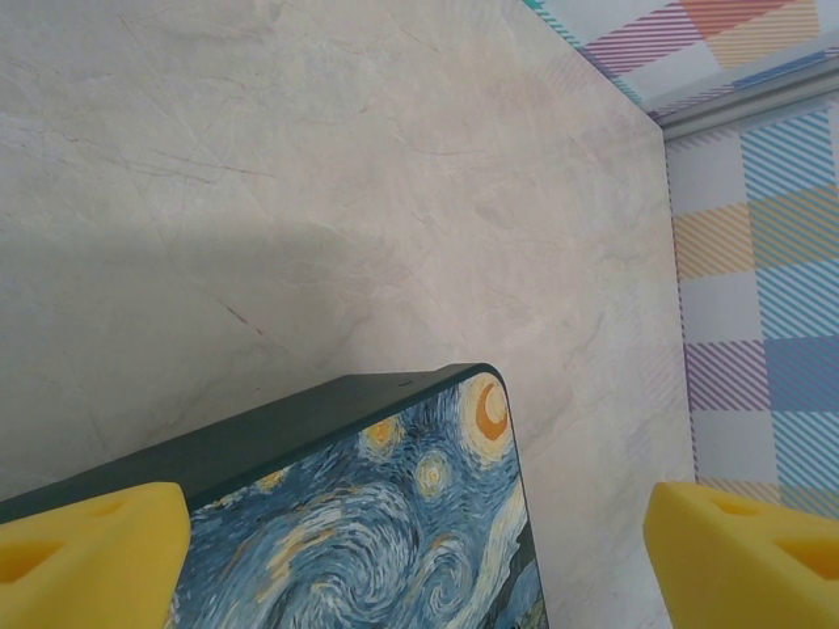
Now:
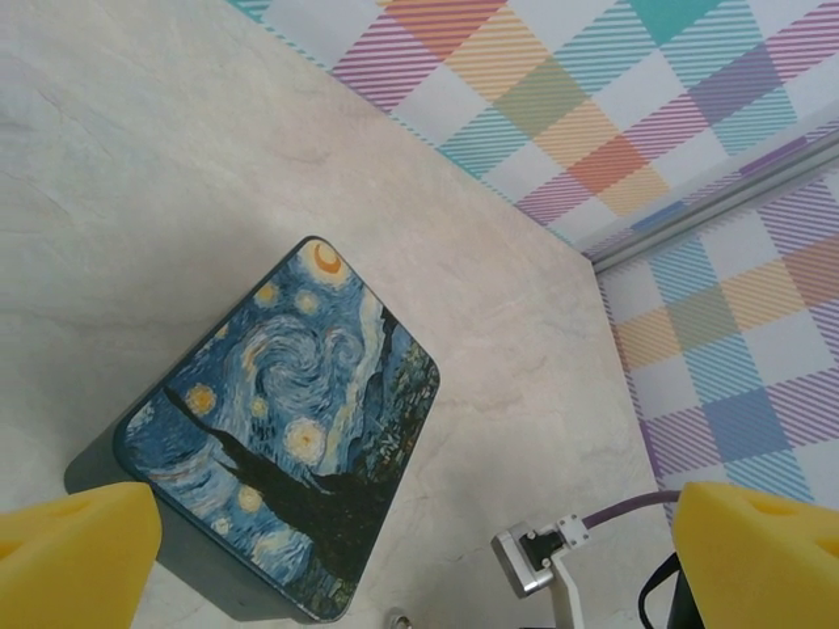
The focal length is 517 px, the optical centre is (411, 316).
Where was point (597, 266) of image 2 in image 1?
[667, 133]
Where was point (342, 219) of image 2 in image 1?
[310, 169]
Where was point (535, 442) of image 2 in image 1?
[581, 455]
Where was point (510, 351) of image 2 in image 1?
[563, 327]
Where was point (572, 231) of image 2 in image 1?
[649, 85]
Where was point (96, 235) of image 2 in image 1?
out of view
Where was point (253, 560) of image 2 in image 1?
out of view
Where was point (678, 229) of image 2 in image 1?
[801, 95]
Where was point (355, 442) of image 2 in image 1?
out of view
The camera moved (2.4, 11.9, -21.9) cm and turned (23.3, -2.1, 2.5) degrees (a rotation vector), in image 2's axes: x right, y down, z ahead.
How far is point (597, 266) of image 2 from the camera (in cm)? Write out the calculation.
In image 1: (667, 133)
Lens distortion: small
Corrected for the turn = (667, 133) rotated by (-23.3, 2.1, -2.5) degrees = (671, 338)
Parallax in x = 671 - 597 = 74 px
Pixels from centre = 671 - 411 = 260 px
Depth = (focal length * move right - pixels from centre * move ahead) / parallax = (517 * 2.4 - 260 * (-21.9)) / 74 = (1240.8 - (-5694)) / 74 = 6934.8 / 74 = 93.7 cm
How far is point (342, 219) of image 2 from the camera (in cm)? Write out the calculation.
In image 1: (310, 169)
Lens distortion: small
Corrected for the turn = (310, 169) rotated by (-23.3, 2.1, -2.5) degrees = (331, 388)
Parallax in y = 388 - 219 = 169 px
Pixels from centre = 388 - 316 = 72 px
Depth = (focal length * move down - pixels from centre * move ahead) / parallax = (517 * 11.9 - 72 * (-21.9)) / 169 = (6152.3 - (-1576.8)) / 169 = 7729.1 / 169 = 45.7 cm
